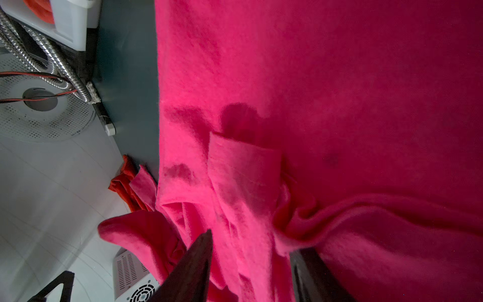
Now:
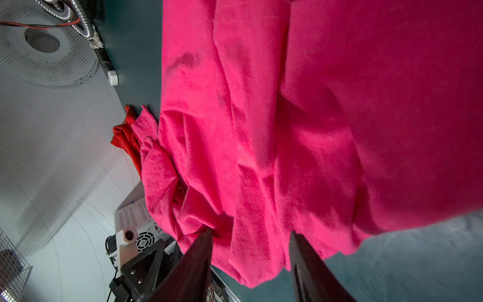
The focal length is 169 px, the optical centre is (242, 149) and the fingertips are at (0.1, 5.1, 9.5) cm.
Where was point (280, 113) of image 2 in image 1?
[277, 265]
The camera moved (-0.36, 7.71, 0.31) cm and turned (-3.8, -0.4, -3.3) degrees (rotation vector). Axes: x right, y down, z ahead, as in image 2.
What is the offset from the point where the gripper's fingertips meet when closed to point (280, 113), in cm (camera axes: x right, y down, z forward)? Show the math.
Match in image 1: (277, 265)
Lens distortion: small, but non-square pixels can throw off triangulation
Depth by eye ≈ 10.6 cm
Right of the camera ≈ 2.4 cm
Down from the camera ≈ -2.1 cm
Offset = (right, down, depth) - fingertips = (2.4, -2.1, 10.6) - (0.1, 5.1, 9.5) = (2.3, -7.2, 1.1) cm
If I closed now, would that point be between the fingertips? no
